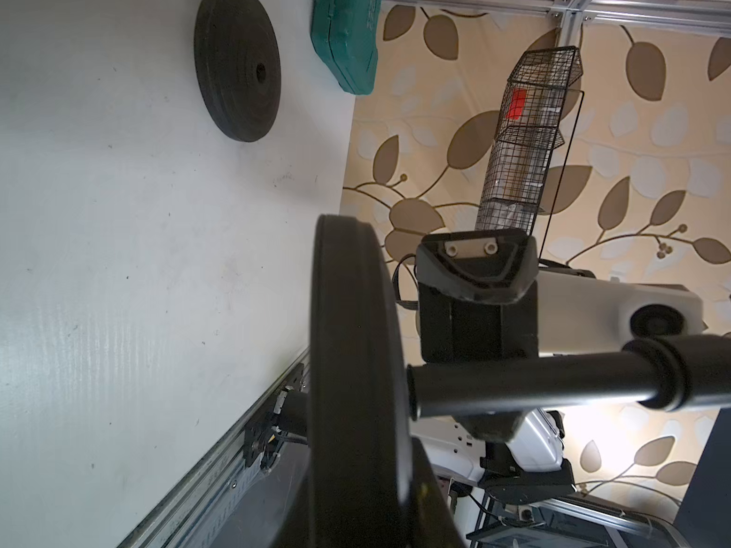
please estimate depth for the spot at (308, 80)
about 433 mm
please estimate depth for the spot at (253, 303)
about 399 mm
please estimate depth for the spot at (500, 204)
about 577 mm
please estimate depth for the spot at (583, 92)
about 652 mm
